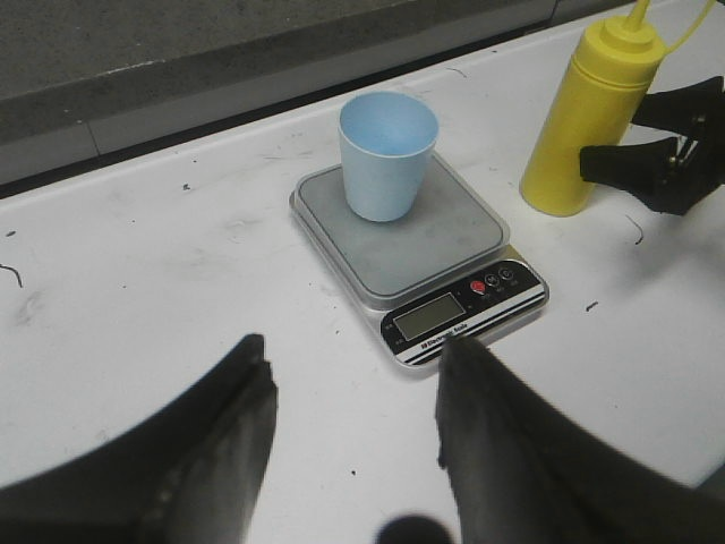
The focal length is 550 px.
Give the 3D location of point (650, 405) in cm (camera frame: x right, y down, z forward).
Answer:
(20.9, 11.5, 40.8)

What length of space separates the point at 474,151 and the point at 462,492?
507mm

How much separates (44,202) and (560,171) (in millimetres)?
456

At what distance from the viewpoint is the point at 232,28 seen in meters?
0.521

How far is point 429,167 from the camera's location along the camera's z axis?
50.4 cm

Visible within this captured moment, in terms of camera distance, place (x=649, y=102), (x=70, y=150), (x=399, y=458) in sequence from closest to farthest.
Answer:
(x=399, y=458)
(x=649, y=102)
(x=70, y=150)

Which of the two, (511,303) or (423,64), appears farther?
(423,64)

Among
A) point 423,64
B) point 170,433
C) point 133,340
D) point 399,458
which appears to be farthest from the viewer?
point 423,64

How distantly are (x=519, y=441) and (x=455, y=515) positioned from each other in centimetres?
30.6

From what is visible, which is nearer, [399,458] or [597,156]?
[399,458]

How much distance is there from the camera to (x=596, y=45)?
16.29 inches

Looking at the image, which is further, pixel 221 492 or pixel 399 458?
pixel 399 458

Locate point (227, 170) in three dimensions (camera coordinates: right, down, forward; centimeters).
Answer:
(-13.2, -7.4, 53.8)

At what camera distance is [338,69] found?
1.996 ft

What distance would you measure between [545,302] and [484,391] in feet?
1.189

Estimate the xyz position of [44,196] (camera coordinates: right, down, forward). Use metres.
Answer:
(-0.285, -0.045, 0.500)

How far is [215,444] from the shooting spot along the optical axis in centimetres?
8.0

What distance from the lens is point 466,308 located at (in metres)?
0.425

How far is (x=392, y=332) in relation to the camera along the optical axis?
407mm

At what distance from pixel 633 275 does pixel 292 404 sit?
0.312m

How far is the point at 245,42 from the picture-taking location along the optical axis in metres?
0.512

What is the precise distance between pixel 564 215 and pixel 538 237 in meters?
0.041

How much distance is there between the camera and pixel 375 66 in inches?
25.11
